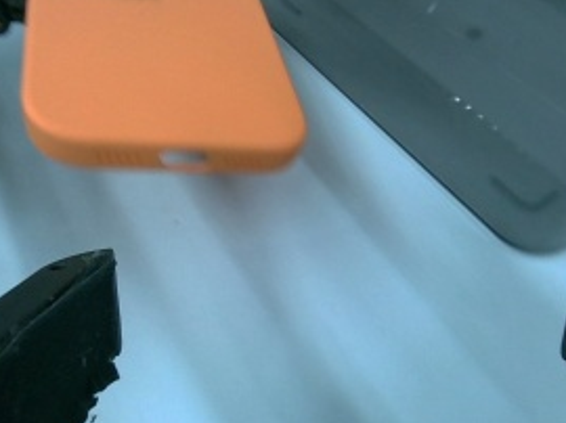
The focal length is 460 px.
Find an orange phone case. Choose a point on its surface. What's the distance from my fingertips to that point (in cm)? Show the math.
Where the fingertips would meet: at (330, 256), depth ≈ 11.2 cm
Orange phone case: at (158, 88), depth ≈ 12.6 cm
Ahead = object depth - fingertip depth = 12.6 - 11.2 = 1.4 cm
Right of the fingertips ≈ -4.6 cm
Down from the fingertips ≈ -4.6 cm
Distance = √(ahead² + right² + down²) = √(1.4² + (-4.6)² + (-4.6)²) = 6.7 cm
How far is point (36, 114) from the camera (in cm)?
11.3
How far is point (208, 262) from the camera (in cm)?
18.5
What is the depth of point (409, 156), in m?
0.204
